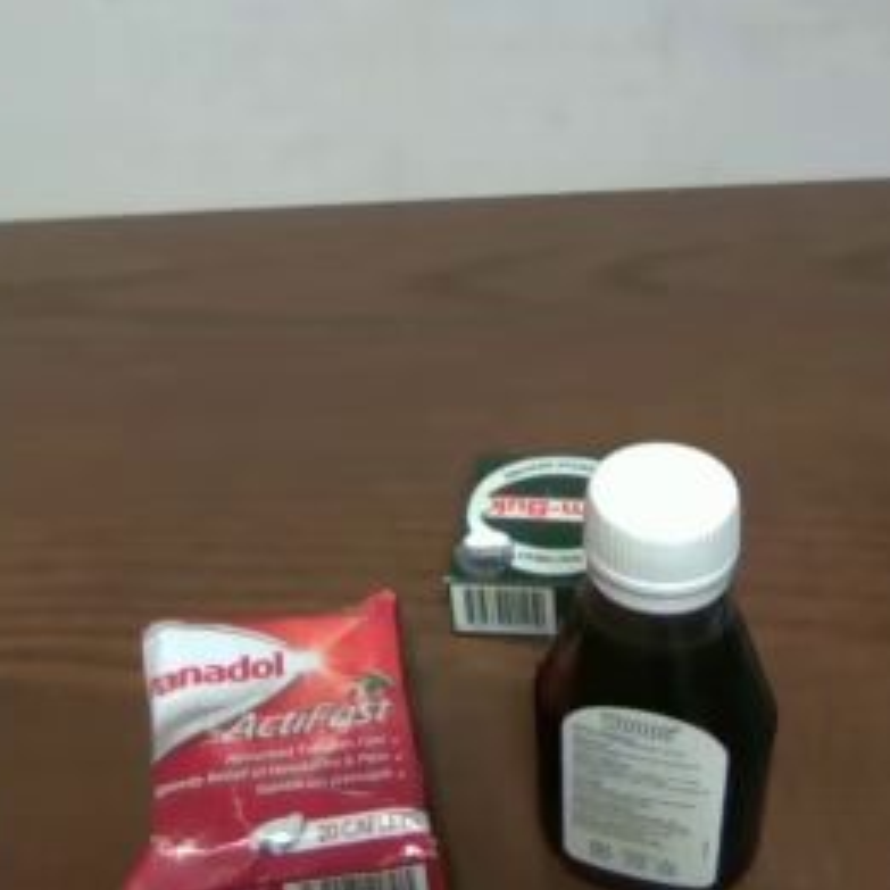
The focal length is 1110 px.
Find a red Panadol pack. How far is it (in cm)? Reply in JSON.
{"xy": [288, 871], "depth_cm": 23.7}
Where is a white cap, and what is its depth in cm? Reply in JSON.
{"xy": [659, 489], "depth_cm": 21.4}
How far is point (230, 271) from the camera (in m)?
0.560
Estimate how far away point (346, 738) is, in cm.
25.9
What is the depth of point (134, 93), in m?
0.594
